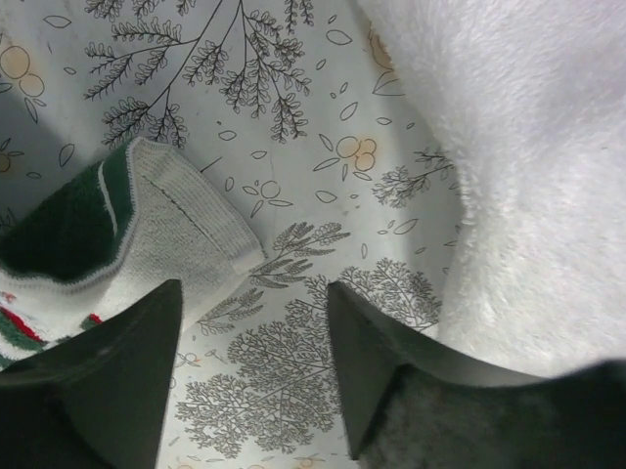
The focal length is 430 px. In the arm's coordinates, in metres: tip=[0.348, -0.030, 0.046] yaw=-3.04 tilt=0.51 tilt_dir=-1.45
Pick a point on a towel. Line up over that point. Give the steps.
Towel: pixel (532, 77)
Where the gripper would land: (255, 242)
Offset right in the image ≈ 0.067 m
Offset up in the image ≈ 0.071 m
Image right, in the arm's axes = (cos(yaw), sin(yaw)) = (cos(-3.04), sin(-3.04)) = (-0.995, -0.101)
Image up, in the arm's axes = (-sin(yaw), cos(yaw)) = (0.101, -0.995)
Move = offset right * image right + offset up * image up = 0.067 * (-0.995, -0.101) + 0.071 * (0.101, -0.995) = (-0.059, -0.077) m
Goal = tip + move = (0.348, -0.030) + (-0.059, -0.077) = (0.289, -0.107) m
Length of the move = sqrt((-0.059)^2 + (-0.077)^2) = 0.097 m
Lined up before moving (within 0.02 m)? 0.097 >= 0.02, so no
